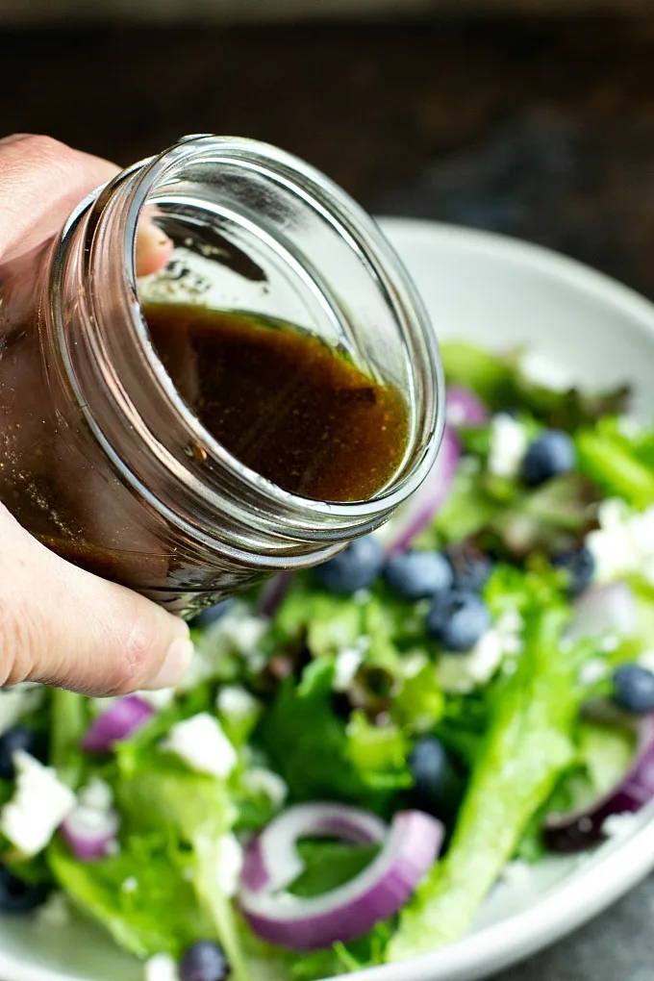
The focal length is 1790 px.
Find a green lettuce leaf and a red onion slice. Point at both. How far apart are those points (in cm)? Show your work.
Green lettuce leaf: pixel (501, 780), depth ≈ 35.5 cm
Red onion slice: pixel (345, 898), depth ≈ 34.6 cm
Offset across the image ≈ 3.8 cm
Depth offset = 35.5 - 34.6 = 0.9 cm
Total distance = sqrt(offset across the image^2 + depth offset^2) = sqrt(3.8^2 + 0.9^2) = 3.9 cm
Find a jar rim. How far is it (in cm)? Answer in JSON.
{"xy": [380, 265], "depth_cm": 31.6}
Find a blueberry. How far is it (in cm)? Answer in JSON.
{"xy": [434, 776], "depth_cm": 36.3}
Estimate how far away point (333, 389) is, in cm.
30.9
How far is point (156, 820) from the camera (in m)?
0.35
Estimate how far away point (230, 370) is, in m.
0.30
